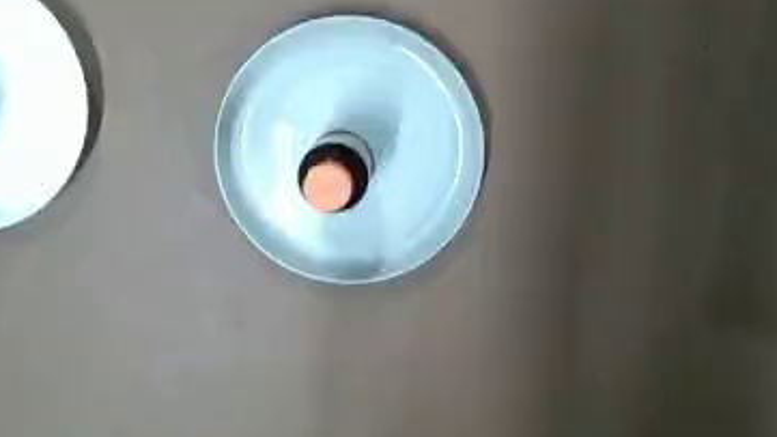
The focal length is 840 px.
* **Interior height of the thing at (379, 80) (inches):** 0.5
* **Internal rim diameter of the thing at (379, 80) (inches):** 6.7
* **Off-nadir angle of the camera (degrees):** 13
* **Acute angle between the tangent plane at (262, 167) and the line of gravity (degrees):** 83
